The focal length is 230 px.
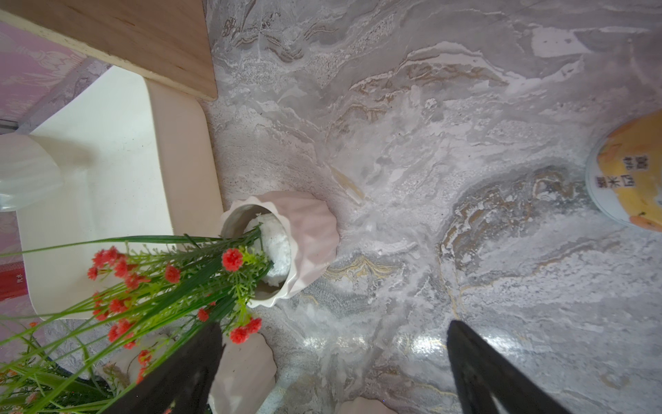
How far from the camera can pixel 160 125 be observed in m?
0.24

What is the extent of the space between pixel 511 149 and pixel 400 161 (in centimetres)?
8.5

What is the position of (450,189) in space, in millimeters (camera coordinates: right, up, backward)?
(104, 11, -202)

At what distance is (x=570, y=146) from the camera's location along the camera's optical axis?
6.72 inches

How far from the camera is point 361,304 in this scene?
239 millimetres

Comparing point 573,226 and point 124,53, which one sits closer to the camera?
point 573,226

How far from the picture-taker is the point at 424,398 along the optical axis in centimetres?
22.0

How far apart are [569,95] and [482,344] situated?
0.630ft

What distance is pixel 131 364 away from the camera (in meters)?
0.30

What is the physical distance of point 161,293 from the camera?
13.2cm

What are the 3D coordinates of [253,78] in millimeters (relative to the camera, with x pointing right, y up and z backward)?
(-92, 138, -276)

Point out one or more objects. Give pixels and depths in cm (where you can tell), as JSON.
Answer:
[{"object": "red-flowered pot", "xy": [304, 237], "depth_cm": 18.6}, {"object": "orange-labelled cup", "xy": [630, 171]}]

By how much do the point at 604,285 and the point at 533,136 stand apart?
112 mm

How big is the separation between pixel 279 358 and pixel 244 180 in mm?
208

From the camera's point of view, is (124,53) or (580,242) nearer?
(580,242)

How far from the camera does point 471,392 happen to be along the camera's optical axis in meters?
0.08

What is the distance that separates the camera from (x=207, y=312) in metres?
0.16

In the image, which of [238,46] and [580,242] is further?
[238,46]
